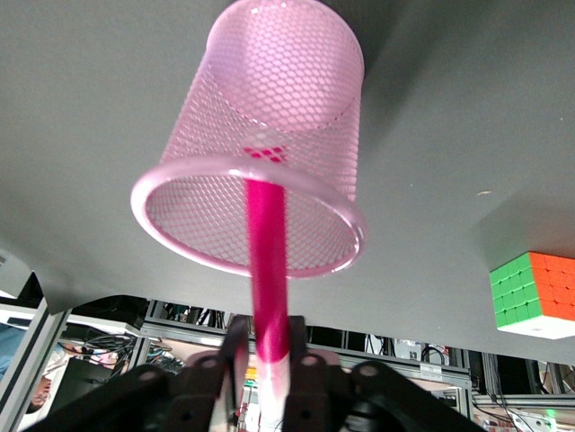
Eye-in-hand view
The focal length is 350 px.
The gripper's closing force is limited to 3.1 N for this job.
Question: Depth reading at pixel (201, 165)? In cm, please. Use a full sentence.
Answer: The camera depth at pixel (201, 165) is 9.7 centimetres.

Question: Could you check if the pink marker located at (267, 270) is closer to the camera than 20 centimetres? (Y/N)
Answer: Y

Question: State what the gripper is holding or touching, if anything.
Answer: The gripper is holding a pink, marker-like stick between its black fingers.

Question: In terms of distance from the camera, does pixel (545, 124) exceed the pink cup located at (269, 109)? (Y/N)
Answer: Y

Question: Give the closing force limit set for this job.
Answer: 3.1 N

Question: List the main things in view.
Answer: Pink mesh cup, pink marker-like stick, coloured puzzle cube, black gripper, grey surface, metal frame, cables

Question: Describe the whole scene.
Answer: A black gripper holds a pink stick-shaped object in front of a pink mesh cup on a plain grey surface. A cube with green, orange and white faces sits off to the right. Metal framing, cables and other clutter are visible beyond the edge of the surface.

